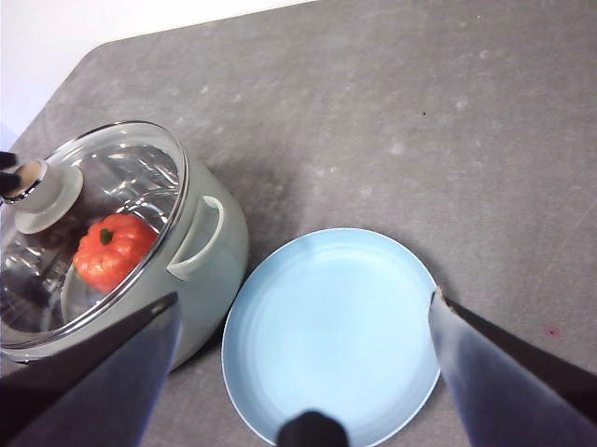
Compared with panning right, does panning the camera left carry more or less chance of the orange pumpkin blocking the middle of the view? more
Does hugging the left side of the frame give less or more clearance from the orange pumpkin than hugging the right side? less
